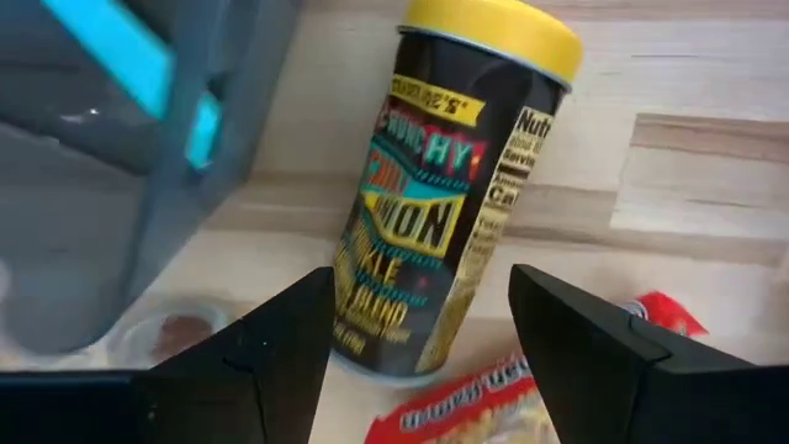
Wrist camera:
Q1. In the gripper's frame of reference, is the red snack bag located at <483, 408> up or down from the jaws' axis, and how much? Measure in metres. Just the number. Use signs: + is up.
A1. -0.064

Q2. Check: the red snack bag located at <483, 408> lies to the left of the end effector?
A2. no

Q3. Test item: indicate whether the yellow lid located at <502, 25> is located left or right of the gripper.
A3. right

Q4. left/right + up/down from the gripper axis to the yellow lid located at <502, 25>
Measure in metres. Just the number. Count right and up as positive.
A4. 0.015, 0.066

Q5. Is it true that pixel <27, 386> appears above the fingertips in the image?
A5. no

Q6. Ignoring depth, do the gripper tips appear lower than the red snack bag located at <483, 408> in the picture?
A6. no

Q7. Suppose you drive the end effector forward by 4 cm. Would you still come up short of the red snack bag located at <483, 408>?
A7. no

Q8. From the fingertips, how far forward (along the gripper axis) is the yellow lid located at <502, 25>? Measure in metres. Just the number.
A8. 0.008

